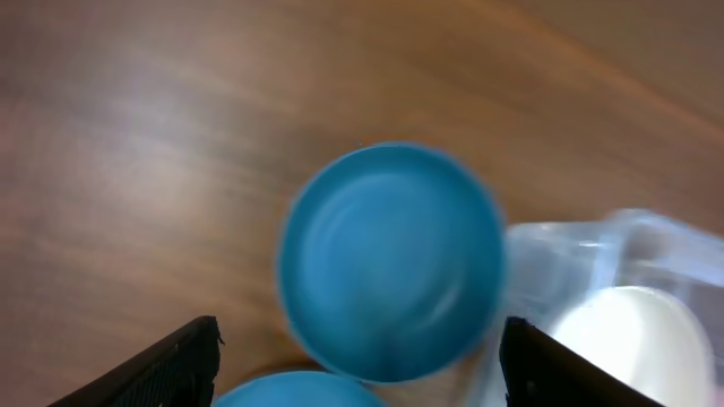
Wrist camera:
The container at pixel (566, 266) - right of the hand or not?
Yes
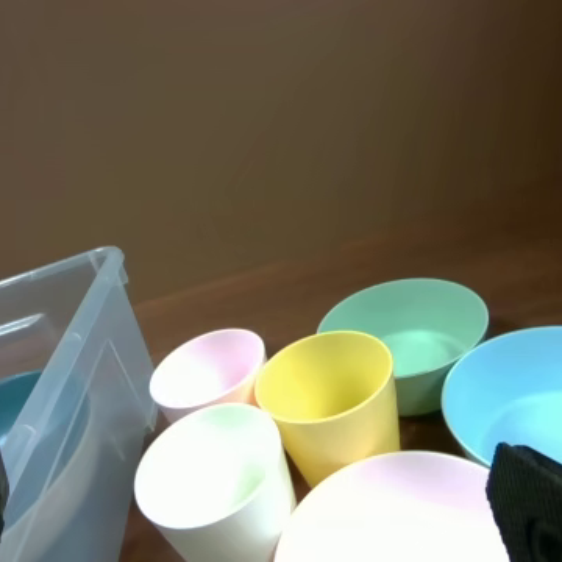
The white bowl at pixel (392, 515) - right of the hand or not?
Yes
